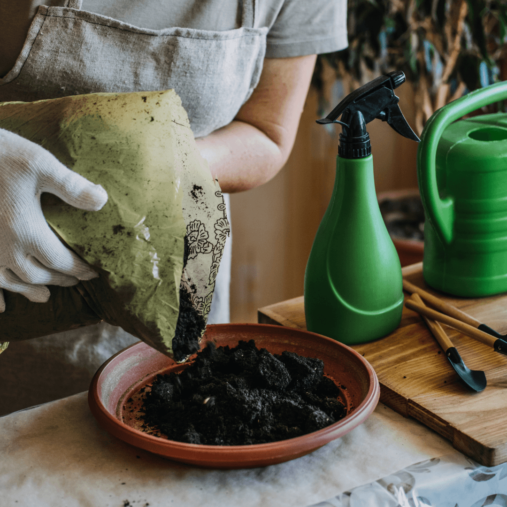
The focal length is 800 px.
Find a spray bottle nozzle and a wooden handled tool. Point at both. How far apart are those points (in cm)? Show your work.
Spray bottle nozzle: pixel (373, 106), depth: about 82.9 cm
Wooden handled tool: pixel (454, 354), depth: about 82.8 cm
Difference in the image plane: about 27.1 cm
Depth difference = 82.9 - 82.8 = 0.1 cm
Straight-line distance = sqrt(difference in the image plane^2 + depth difference^2) = sqrt(27.1^2 + 0.1^2) = 27.1 cm
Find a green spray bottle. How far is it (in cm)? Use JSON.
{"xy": [357, 229], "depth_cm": 85.1}
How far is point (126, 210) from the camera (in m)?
0.67
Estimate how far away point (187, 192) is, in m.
0.70
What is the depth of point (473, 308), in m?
0.96
